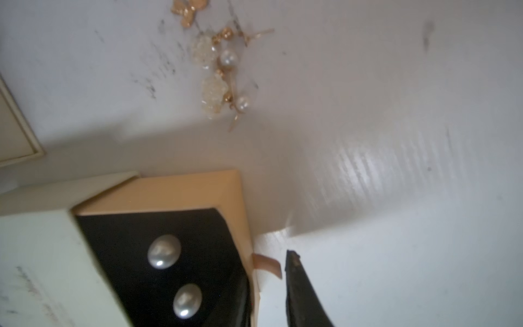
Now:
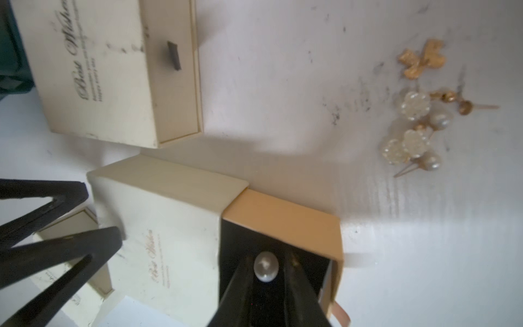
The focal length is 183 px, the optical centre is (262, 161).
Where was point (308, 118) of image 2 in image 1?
[128, 98]
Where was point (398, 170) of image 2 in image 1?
[229, 121]
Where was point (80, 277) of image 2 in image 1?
moved
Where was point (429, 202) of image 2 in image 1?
[266, 142]
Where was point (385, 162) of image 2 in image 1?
[213, 117]
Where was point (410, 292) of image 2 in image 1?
[295, 235]
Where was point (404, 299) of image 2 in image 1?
[294, 245]
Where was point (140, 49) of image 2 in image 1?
out of view
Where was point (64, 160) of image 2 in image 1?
out of view
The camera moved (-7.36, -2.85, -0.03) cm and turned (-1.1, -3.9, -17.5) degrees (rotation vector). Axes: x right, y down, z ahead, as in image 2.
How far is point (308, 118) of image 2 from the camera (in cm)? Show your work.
Same point in image 1: (128, 98)
Lens distortion: small
Without the rotation = (128, 98) rotated by (1.1, 3.9, 17.5) degrees = (169, 62)
Disparity in x = 169 - 308 = -139 px
Pixels from centre = 169 - 262 = -93 px
Depth = (focal length · move right - pixels from centre · move ahead) / disparity = (183 · (-7.36) - (-93) · (-0.03)) / (-139) = (-1346.88 - 2.79) / (-139) = -1349.67 / (-139) = 9.7 cm
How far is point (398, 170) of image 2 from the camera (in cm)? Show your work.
Same point in image 1: (229, 121)
Lens distortion: small
Without the rotation = (229, 121) rotated by (1.1, 3.9, 17.5) degrees = (255, 111)
Disparity in x = 255 - 398 = -143 px
Pixels from centre = 255 - 262 = -7 px
Depth = (focal length · move right - pixels from centre · move ahead) / disparity = (183 · (-7.36) - (-7) · (-0.03)) / (-143) = (-1346.88 - 0.21) / (-143) = -1347.09 / (-143) = 9.4 cm
